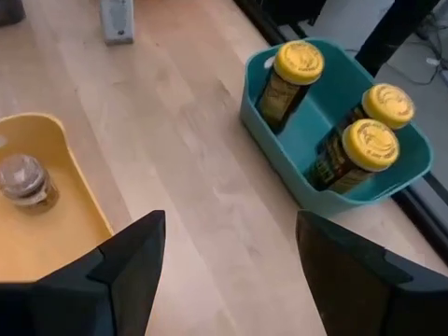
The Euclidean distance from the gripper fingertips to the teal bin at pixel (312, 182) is ten inches.
